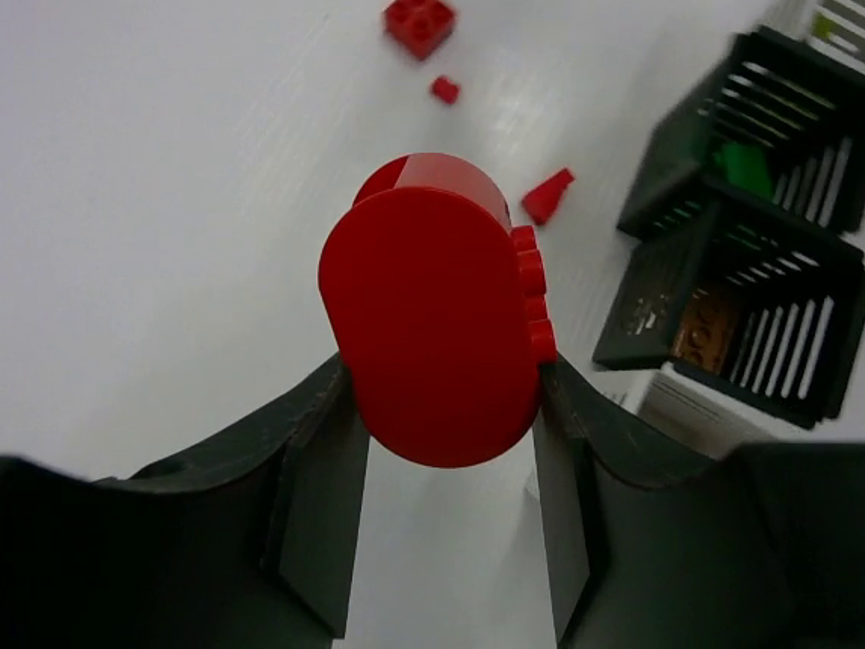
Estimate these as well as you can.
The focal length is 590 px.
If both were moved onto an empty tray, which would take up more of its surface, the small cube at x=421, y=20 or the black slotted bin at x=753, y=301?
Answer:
The black slotted bin
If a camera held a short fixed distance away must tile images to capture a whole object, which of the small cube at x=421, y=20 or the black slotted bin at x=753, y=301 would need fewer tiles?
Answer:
The small cube
